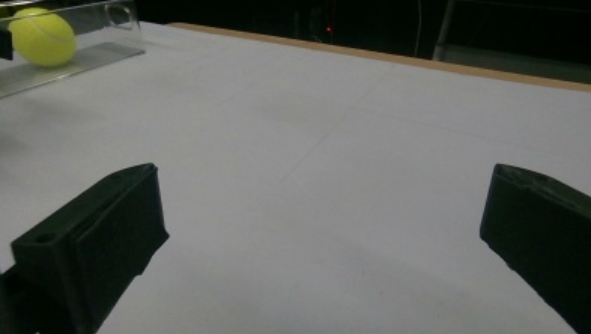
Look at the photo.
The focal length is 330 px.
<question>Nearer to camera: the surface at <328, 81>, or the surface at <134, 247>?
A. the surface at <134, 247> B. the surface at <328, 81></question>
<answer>A</answer>
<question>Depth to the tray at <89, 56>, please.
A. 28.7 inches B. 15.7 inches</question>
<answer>B</answer>
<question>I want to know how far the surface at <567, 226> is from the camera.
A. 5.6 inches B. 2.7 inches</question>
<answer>B</answer>
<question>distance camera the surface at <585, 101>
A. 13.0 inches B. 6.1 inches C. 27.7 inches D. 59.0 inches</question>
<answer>A</answer>
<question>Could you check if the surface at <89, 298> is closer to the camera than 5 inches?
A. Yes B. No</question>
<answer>A</answer>
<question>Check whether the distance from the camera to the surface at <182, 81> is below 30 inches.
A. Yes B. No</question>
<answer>A</answer>
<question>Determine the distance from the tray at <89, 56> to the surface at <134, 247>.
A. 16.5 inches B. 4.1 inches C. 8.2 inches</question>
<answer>A</answer>
